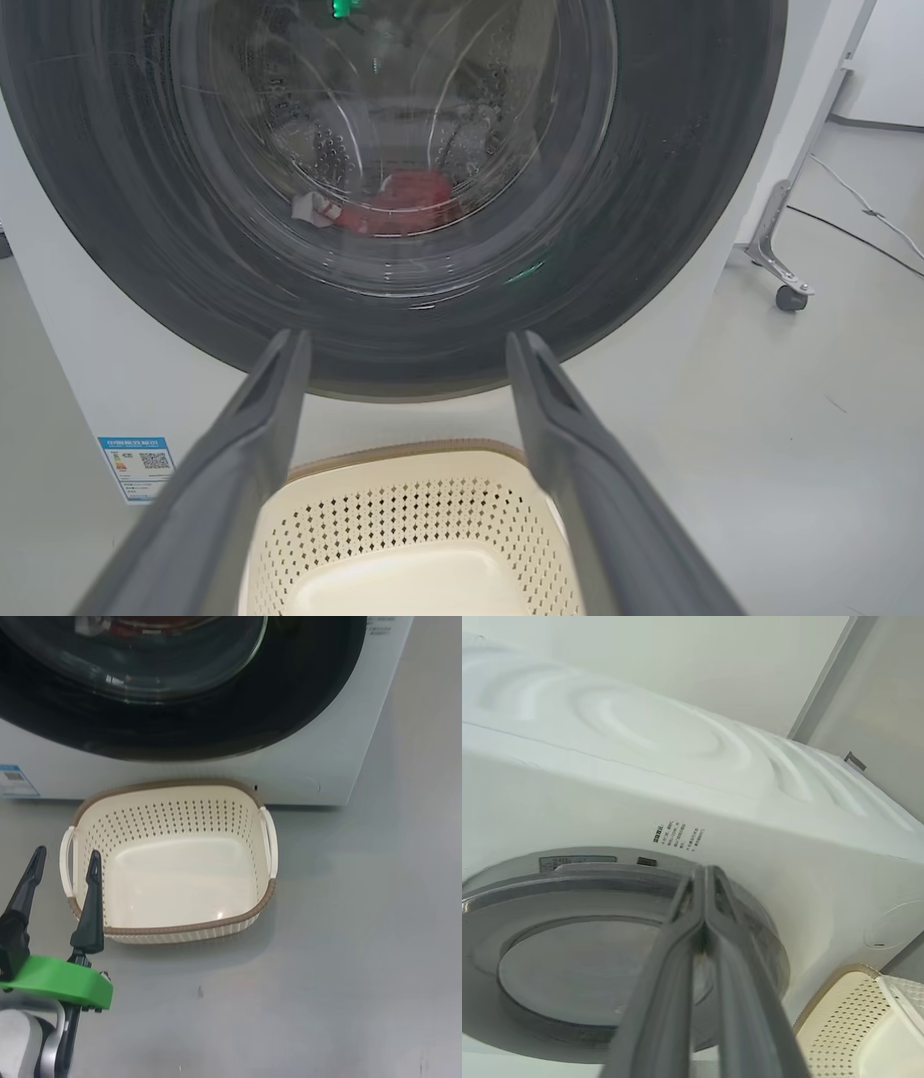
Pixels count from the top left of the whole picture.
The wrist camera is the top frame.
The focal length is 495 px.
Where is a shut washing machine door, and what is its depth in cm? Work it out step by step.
Location: (71, 160)
Opposite edges: (25, 154), (742, 154)
Apparent span = 742 - 25 = 717 px
Physical span ≈ 44.0 cm
Depth = focal length · physical span / apparent span = 495 · 44.0 / 717 = 30.4 cm
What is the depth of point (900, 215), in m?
1.488
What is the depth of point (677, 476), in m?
0.636
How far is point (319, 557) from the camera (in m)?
0.490
